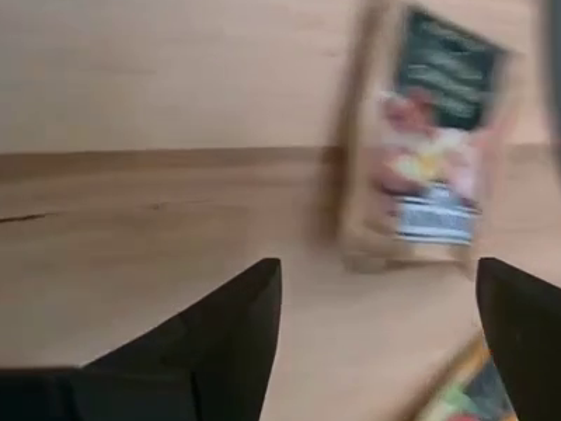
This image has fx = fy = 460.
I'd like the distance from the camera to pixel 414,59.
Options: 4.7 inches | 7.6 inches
4.7 inches
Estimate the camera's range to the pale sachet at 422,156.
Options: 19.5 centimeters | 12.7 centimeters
12.7 centimeters
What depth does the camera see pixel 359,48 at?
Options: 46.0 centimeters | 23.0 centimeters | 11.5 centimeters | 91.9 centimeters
11.5 centimeters
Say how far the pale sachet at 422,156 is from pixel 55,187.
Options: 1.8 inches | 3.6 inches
3.6 inches
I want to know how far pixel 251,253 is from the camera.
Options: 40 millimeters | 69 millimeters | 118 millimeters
118 millimeters
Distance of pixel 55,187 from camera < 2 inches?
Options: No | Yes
No
